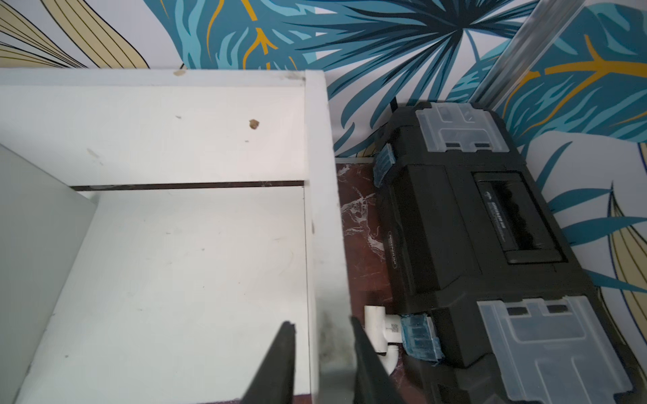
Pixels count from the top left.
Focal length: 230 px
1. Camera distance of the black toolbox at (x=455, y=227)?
28.9 centimetres
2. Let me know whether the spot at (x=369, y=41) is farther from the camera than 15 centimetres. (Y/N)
Y
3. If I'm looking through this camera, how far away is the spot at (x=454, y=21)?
33.5 centimetres
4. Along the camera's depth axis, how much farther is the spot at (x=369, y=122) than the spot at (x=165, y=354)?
33.4 centimetres
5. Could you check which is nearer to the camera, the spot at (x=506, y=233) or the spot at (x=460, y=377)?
the spot at (x=460, y=377)
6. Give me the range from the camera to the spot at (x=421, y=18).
33.0 centimetres
